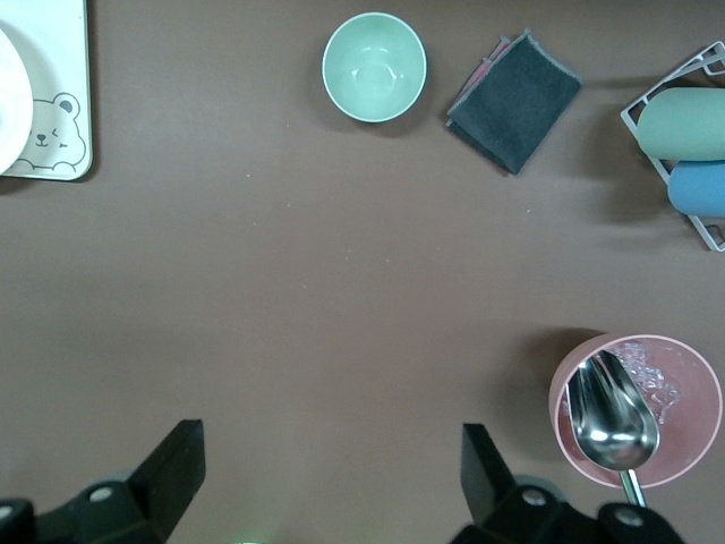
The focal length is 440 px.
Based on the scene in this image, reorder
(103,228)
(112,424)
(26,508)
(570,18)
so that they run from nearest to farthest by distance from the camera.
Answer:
(26,508)
(570,18)
(103,228)
(112,424)

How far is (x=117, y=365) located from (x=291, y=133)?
413 mm

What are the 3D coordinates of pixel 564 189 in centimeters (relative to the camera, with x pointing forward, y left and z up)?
(57.1, -26.1, 11.0)

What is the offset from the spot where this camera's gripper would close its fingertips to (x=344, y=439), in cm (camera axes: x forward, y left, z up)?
(47.0, 1.9, -18.0)

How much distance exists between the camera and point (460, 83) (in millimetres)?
554

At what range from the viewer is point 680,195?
49.8 cm

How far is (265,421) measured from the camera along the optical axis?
0.633 meters

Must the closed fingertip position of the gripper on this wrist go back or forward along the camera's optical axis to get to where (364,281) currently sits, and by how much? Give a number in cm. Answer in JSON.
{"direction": "forward", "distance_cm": 43.4}

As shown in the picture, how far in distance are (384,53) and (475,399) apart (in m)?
0.474

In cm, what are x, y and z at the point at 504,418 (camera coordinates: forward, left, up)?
(62.2, -19.9, -20.6)

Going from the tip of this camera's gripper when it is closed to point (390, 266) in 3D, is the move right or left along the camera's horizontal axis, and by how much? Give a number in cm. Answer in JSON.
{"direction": "right", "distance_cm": 4.4}

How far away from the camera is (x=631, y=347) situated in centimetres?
57.6

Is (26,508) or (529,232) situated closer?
(26,508)

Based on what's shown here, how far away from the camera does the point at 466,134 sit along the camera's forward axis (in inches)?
21.70

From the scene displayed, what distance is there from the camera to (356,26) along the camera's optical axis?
510mm

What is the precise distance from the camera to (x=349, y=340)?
0.611 m

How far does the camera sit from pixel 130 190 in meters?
0.587

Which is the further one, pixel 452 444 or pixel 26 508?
pixel 452 444

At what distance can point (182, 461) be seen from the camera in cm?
13.2

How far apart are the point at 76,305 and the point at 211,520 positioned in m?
0.377

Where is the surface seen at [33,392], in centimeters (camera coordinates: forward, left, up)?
(63.5, 48.5, -17.4)

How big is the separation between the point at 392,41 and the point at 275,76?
0.154 meters

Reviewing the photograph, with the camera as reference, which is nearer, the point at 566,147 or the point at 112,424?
the point at 566,147

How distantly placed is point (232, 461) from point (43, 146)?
507 millimetres

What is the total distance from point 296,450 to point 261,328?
0.623ft

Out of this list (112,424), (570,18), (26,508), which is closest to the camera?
(26,508)

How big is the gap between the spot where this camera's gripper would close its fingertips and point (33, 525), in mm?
91
